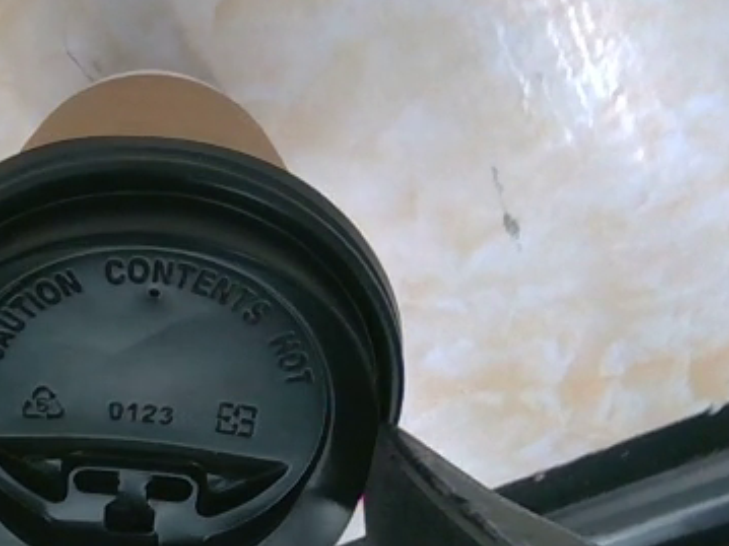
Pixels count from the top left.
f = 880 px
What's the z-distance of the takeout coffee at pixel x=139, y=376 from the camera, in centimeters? About 13.0 centimeters.
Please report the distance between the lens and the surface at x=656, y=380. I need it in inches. About 11.3 inches.
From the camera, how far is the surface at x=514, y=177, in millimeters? About 254 millimeters.
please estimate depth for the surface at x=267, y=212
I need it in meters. About 0.127 meters.
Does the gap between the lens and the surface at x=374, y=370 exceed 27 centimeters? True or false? False.
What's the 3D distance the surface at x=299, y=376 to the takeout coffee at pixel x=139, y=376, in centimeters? About 2.4 centimeters.
